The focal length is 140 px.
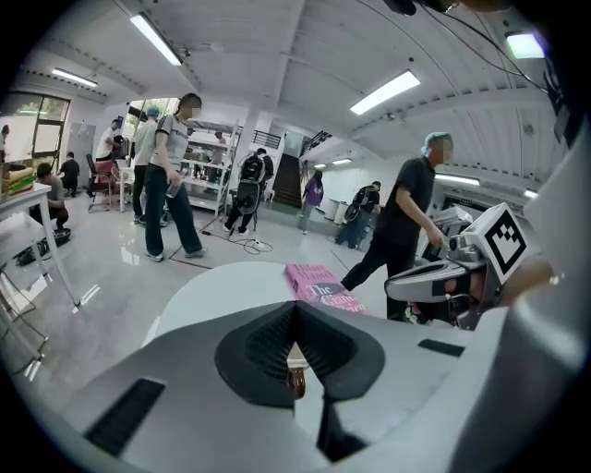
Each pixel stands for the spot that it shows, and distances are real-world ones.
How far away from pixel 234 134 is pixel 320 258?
109.68 inches

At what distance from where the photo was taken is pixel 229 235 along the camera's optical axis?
2080 mm

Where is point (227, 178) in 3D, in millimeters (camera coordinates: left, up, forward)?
(1566, 1323, 2978)

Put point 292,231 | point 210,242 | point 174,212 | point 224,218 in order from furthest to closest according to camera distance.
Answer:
point 292,231
point 224,218
point 210,242
point 174,212

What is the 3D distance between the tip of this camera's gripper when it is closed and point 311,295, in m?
0.266

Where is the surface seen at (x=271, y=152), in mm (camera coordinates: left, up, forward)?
(1188, 4432, 6848)

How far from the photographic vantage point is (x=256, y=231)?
2.576 meters

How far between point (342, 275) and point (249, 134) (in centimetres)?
343.5

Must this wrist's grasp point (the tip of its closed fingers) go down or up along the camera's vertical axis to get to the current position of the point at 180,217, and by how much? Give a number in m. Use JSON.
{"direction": "up", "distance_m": 0.211}

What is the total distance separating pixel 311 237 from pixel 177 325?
312.8cm

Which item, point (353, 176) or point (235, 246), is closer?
point (235, 246)

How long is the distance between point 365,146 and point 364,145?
0.037 meters

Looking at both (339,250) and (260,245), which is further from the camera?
(339,250)

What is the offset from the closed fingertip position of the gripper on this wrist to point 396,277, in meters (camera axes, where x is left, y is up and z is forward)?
(-0.136, -0.007, 0.054)

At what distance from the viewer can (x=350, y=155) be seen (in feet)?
14.006

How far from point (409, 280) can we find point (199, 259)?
1.696 meters

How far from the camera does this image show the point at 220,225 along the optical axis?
2295 millimetres

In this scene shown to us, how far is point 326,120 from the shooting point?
2786 mm

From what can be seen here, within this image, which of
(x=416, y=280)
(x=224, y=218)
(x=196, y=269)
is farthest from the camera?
(x=224, y=218)

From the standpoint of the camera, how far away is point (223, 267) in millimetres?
390

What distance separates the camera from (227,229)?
219.2 centimetres

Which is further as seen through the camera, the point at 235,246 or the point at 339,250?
the point at 339,250

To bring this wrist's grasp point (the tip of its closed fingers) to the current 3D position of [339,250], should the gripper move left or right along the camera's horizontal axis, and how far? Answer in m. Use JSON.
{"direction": "right", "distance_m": 1.005}

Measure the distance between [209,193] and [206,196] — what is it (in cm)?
23.8

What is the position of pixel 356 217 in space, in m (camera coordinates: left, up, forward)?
(-1.435, 0.389, 2.992)

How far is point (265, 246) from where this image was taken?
2.135 m

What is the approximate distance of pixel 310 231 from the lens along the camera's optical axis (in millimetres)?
3765
